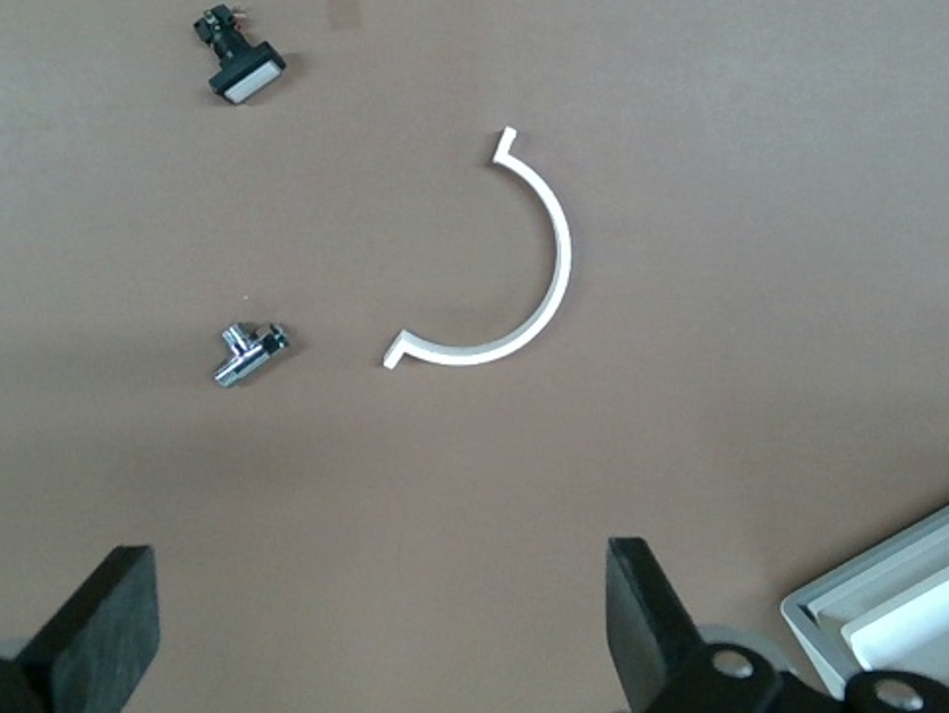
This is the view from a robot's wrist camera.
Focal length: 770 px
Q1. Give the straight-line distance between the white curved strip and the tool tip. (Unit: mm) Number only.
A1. 391

